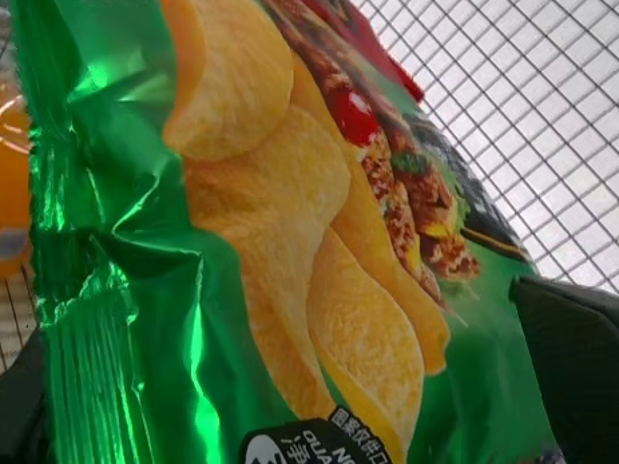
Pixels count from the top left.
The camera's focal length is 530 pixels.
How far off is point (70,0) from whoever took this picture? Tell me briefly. The depth is 8.1 cm.
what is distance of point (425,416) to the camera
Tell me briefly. Depth: 8.3 cm.
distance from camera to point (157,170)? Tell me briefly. Approximately 7.0 cm.
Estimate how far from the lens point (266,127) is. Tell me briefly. 8.9 cm.
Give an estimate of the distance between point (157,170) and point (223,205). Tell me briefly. It's about 1.1 cm.
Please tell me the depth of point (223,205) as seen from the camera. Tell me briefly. Around 7.6 cm.
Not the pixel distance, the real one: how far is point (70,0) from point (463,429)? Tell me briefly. Just about 9.4 cm.
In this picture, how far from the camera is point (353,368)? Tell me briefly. It's 7.8 cm away.
